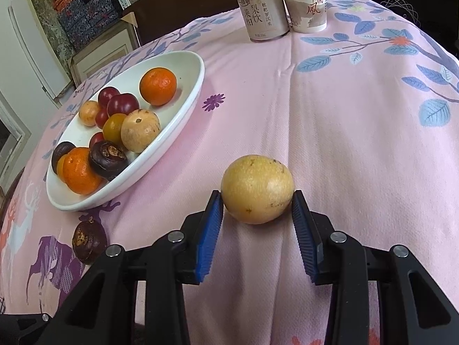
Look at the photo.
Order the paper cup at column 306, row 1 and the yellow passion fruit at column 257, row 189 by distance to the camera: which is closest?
yellow passion fruit
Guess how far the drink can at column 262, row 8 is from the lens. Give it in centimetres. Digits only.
25.2
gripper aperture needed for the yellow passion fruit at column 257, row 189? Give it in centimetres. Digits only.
3.9
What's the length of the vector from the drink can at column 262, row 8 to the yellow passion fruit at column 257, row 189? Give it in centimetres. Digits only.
25.1
